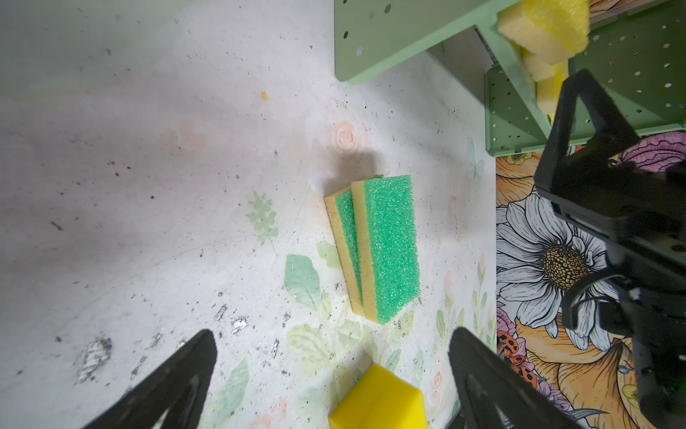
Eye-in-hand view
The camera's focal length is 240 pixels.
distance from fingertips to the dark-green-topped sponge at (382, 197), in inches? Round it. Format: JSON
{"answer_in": 5}

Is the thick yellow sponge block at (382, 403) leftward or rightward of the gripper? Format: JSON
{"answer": "right"}

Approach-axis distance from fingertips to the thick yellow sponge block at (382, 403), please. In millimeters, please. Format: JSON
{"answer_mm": 58}

